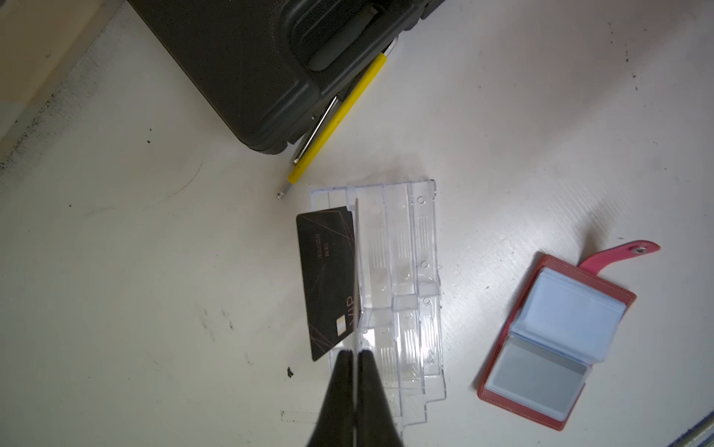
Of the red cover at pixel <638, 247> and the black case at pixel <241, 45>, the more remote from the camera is the red cover.
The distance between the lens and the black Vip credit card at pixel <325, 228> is 6 inches.
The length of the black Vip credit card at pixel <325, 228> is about 3 inches.
